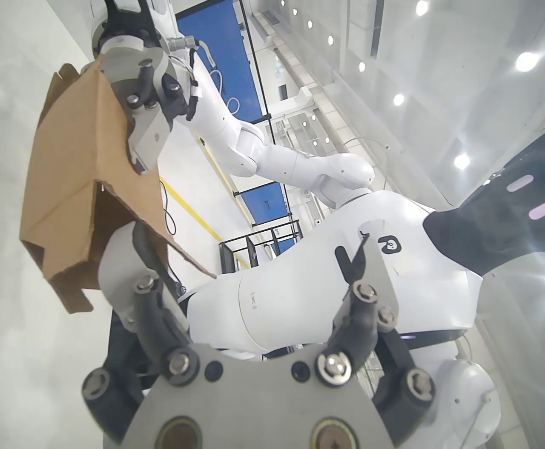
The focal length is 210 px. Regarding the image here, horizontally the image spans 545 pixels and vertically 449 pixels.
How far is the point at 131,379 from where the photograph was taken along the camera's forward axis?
0.07m

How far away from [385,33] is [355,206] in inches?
196.79

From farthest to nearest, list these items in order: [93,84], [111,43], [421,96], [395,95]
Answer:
[395,95], [421,96], [111,43], [93,84]

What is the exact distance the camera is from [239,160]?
478mm

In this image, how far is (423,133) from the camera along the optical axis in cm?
367.5

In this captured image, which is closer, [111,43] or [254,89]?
[111,43]

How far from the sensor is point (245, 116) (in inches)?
117.28

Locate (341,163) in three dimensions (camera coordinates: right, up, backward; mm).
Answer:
(197, 158, -489)

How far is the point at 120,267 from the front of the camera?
0.08m

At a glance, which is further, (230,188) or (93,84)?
(230,188)

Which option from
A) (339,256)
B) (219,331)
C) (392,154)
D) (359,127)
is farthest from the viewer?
(359,127)

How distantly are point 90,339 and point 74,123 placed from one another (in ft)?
1.04

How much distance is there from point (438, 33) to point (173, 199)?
4.41 m

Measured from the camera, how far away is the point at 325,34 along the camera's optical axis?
4569mm

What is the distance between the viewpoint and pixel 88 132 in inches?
3.92

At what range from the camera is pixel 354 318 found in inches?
2.91

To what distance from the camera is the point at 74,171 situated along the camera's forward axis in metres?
0.09

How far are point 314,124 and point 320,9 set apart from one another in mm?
2536

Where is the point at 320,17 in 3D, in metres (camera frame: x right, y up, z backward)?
(1.410, 4.957, -4.447)

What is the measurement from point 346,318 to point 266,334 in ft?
1.39

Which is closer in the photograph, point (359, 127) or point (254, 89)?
point (254, 89)

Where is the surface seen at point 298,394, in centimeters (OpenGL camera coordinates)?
(1.0, -4.4, -5.2)

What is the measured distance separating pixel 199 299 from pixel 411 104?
4.98 m
